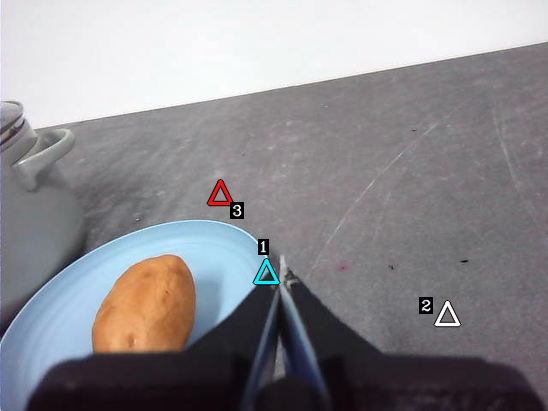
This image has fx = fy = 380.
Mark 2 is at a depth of 26 centimetres.
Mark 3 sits 45 centimetres from the camera.
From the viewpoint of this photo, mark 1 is 30 centimetres away.
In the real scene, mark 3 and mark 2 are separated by 28 centimetres, point to point.
